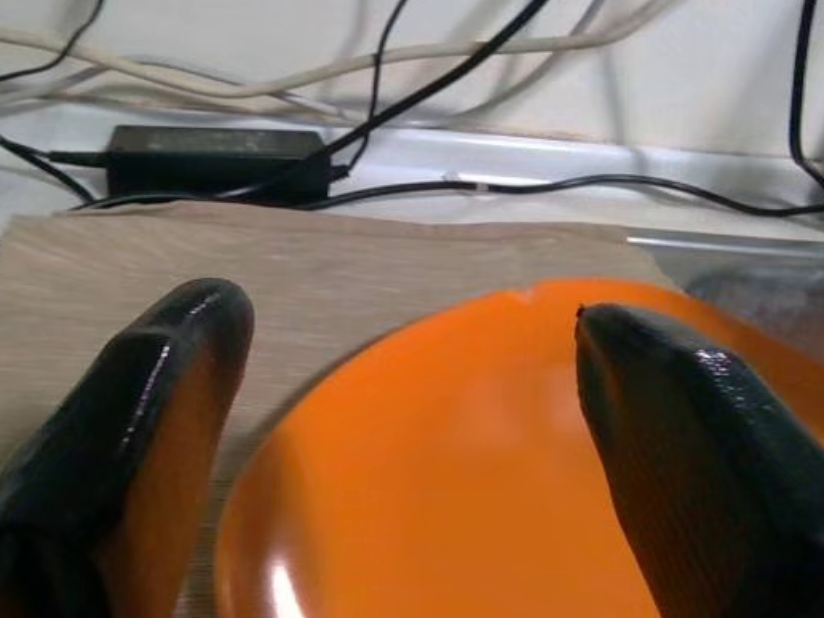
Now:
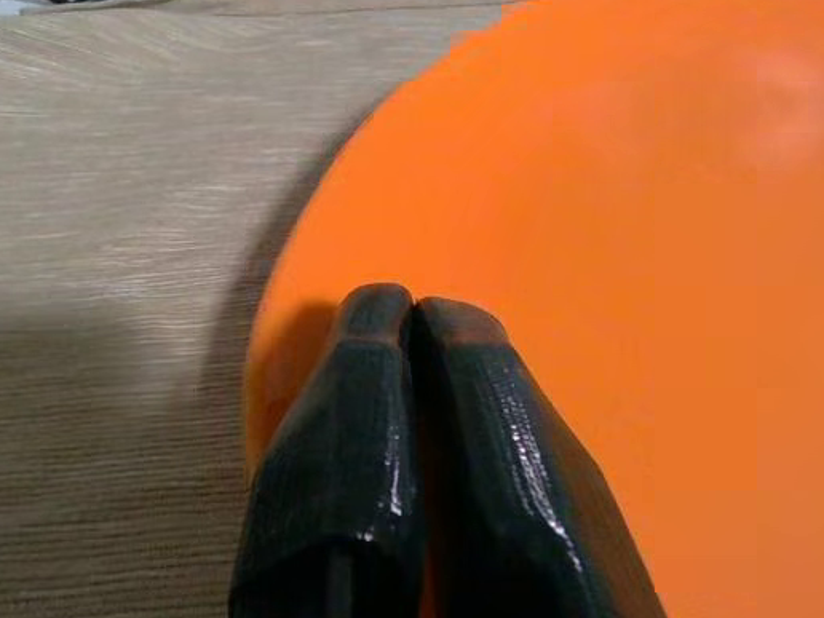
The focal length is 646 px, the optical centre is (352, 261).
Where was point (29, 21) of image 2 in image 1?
[59, 221]
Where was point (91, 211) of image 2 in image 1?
hidden
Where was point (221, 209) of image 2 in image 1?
hidden
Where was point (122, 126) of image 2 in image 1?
[117, 315]
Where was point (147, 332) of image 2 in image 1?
hidden
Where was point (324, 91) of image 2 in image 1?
[277, 304]
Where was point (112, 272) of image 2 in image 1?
hidden
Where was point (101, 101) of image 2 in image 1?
[104, 291]
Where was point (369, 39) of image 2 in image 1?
[319, 260]
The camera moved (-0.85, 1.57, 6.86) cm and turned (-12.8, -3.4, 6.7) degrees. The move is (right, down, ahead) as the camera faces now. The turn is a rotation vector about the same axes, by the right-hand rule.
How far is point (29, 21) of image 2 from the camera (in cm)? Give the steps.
Same point in image 1: (59, 221)
Lens distortion: small
With the camera's turn undone = (59, 221) rotated by (12.8, 3.4, -6.7) degrees = (84, 108)
Parallax in y = 108 - 21 = 87 px
Pixels from centre = 108 - 261 = -153 px
Depth = (focal length · move down - pixels from centre · move ahead) / parallax = (646 · 1.57 - (-153) · 6.86) / 87 = (1014.22 - (-1049.58)) / 87 = 2063.8 / 87 = 23.7 cm
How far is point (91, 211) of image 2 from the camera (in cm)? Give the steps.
Same point in image 1: hidden, so can't triangulate
Estimated depth ≈ 17.7 cm
